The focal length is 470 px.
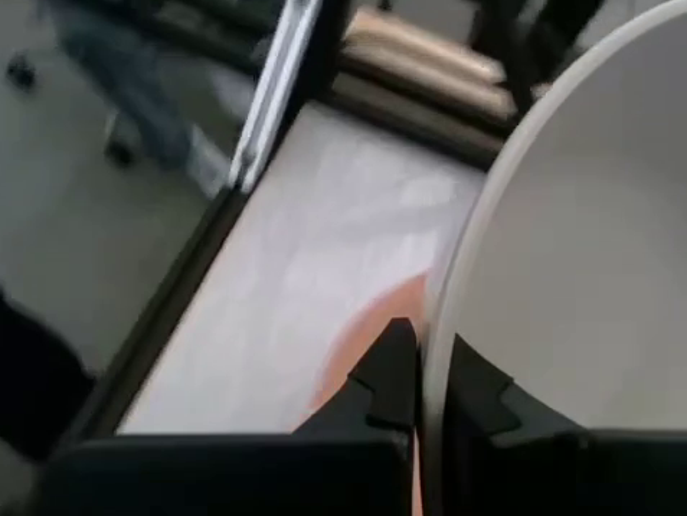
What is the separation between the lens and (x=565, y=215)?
0.122 metres

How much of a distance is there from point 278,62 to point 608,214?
253mm

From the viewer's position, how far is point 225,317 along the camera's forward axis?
10.76 inches

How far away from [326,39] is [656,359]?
12.53 inches

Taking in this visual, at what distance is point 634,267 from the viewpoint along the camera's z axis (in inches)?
5.21

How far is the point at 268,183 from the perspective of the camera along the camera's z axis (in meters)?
0.339

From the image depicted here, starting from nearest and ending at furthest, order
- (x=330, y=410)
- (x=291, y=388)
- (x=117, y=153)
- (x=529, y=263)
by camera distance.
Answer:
(x=330, y=410)
(x=529, y=263)
(x=291, y=388)
(x=117, y=153)

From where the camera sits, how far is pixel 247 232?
1.020ft

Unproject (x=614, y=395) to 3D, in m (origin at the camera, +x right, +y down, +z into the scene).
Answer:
(0.081, 0.041, 0.135)

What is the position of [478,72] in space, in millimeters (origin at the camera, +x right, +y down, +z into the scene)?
(135, -183, 455)

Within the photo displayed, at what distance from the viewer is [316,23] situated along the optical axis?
1.134 ft

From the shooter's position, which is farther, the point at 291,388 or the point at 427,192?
the point at 427,192

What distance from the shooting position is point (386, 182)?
37.2 cm

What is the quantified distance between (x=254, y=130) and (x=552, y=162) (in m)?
0.246

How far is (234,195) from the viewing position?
0.321 metres

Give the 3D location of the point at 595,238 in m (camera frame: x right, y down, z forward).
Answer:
(0.071, -0.005, 0.126)

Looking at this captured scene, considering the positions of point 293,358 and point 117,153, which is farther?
point 117,153

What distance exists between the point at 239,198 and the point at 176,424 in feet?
0.496

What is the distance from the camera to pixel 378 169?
37.9 cm

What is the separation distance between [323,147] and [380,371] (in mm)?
319

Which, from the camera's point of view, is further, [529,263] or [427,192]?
[427,192]

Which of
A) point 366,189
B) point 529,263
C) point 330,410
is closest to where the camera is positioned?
point 330,410

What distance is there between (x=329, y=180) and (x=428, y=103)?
14.0 centimetres
